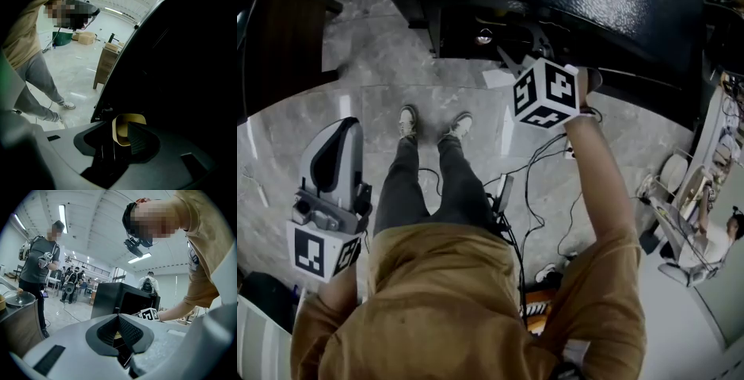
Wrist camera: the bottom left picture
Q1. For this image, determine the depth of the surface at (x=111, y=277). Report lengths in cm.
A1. 544.4

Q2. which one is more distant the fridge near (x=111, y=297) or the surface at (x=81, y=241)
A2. surface at (x=81, y=241)

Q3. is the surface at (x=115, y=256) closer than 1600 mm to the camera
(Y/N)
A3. N

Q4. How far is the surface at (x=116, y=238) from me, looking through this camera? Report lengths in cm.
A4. 183.4

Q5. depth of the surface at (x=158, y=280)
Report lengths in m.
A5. 3.043

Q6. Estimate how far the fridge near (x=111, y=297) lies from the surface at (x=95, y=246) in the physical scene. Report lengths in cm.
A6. 326.3

